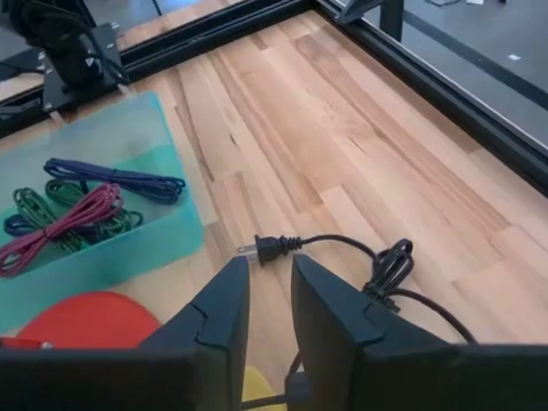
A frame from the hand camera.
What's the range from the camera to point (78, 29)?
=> about 45.9 cm
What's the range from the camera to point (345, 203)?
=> about 34.2 cm
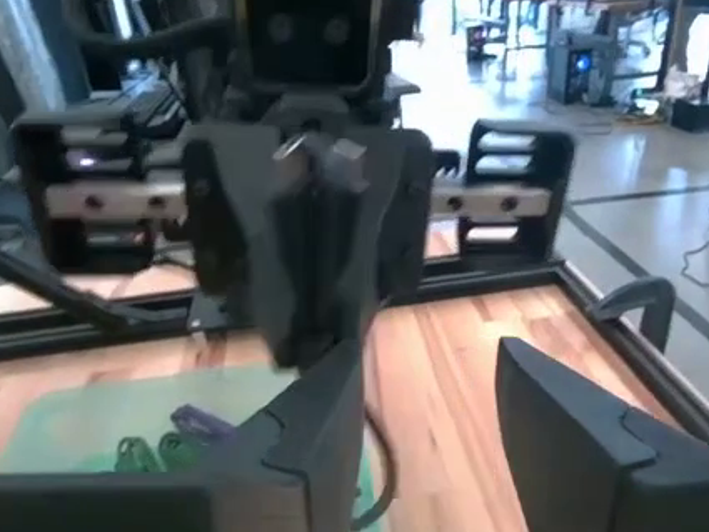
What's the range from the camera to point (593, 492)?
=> about 6.6 cm
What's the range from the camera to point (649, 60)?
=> about 414.7 cm
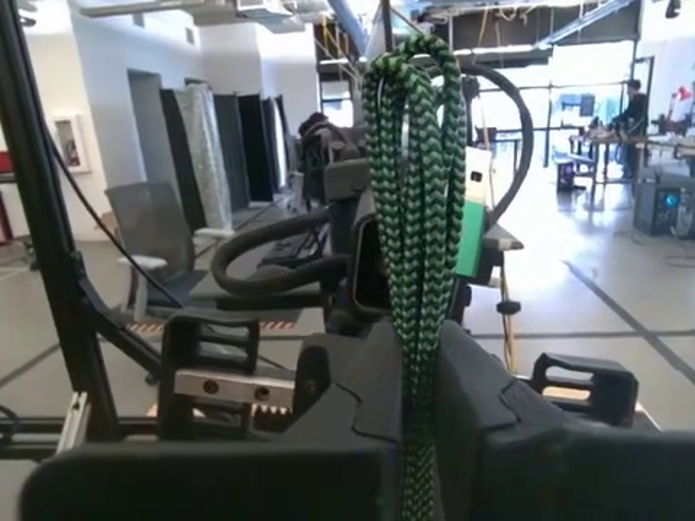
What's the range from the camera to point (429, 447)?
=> about 9.4 cm
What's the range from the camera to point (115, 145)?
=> about 525.9 cm
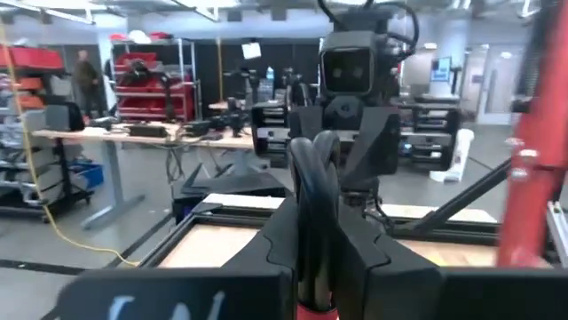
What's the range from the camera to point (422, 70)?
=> about 395.7 cm
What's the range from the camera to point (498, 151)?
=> about 409.0 cm
